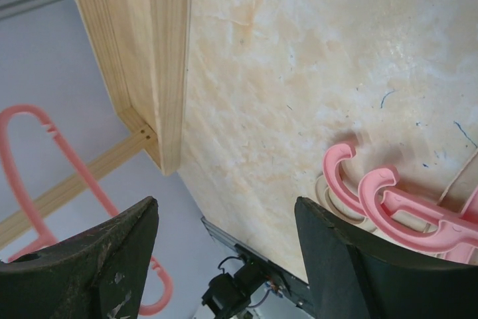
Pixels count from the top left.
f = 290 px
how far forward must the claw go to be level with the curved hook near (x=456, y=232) The gripper's remaining advance to be level with the curved hook near (x=456, y=232) is 0.9cm.
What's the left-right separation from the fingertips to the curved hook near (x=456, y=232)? The TCP must translate sideways to align with the curved hook near (x=456, y=232), by 15.8cm right.
